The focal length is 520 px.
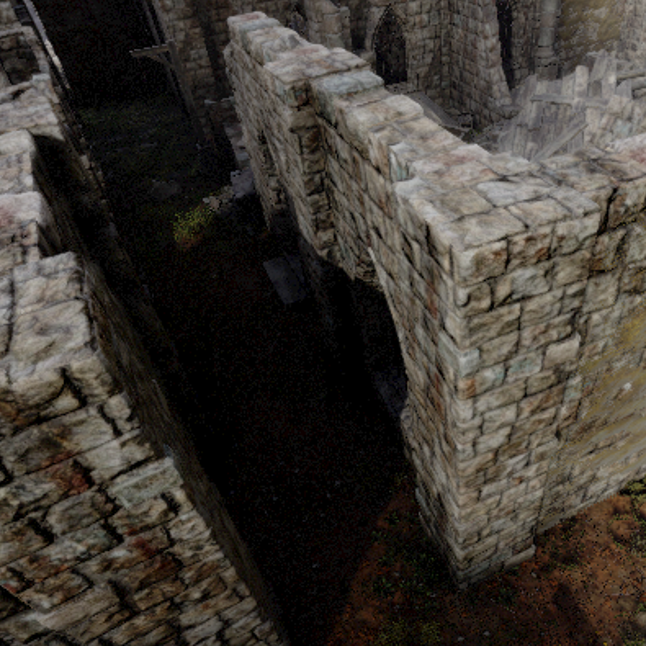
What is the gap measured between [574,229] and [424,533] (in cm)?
618

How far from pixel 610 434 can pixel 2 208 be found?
24.1 ft

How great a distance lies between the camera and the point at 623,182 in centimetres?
431

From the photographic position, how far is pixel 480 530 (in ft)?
21.4

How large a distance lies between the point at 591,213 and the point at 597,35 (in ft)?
87.5

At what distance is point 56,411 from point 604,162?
4.79 meters

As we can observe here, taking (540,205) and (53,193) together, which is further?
(53,193)

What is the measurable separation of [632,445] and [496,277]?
16.5 feet

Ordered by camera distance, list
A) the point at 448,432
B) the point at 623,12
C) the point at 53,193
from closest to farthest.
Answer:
the point at 448,432
the point at 53,193
the point at 623,12

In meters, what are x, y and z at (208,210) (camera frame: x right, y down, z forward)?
(-3.66, -3.74, 18.87)

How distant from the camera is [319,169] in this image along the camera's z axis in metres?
8.51

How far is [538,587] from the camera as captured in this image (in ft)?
23.8

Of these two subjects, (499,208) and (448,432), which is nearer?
(499,208)

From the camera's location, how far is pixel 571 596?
7.05 meters

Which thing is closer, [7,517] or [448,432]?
[7,517]

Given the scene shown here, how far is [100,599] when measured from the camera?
4.28 metres

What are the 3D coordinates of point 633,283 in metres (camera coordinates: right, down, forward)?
(3.26, -0.41, 5.07)

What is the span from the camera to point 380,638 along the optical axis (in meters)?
7.31

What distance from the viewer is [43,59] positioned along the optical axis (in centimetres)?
1558

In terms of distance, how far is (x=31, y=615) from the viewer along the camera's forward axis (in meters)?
4.62

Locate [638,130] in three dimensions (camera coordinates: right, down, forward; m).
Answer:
(6.39, -3.88, 9.97)

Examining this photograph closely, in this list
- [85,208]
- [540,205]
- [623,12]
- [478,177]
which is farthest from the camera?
[623,12]

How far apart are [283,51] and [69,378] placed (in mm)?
7866
